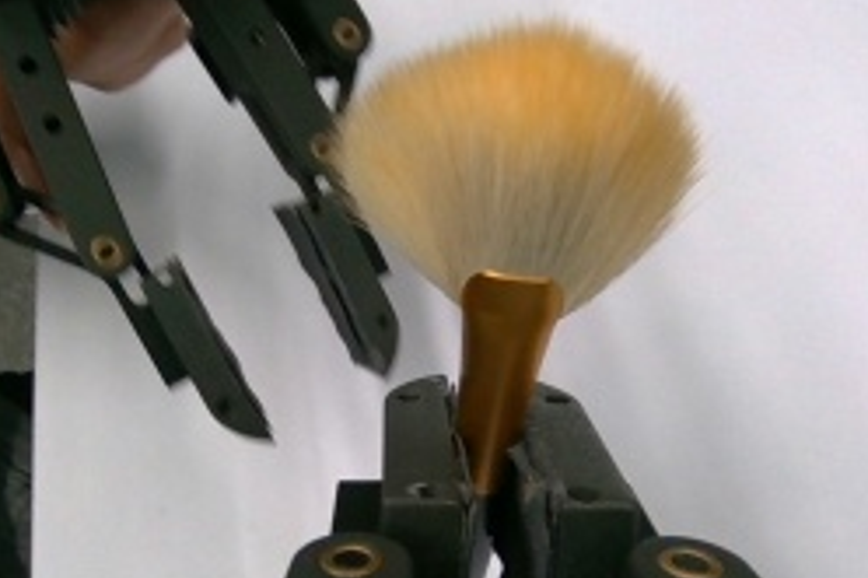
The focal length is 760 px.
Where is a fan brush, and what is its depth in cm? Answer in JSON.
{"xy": [516, 162], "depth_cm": 7.4}
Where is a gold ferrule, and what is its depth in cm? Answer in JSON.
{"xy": [509, 303], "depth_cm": 7.8}
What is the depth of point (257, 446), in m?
0.252
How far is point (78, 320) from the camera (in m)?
0.287
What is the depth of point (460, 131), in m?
0.076
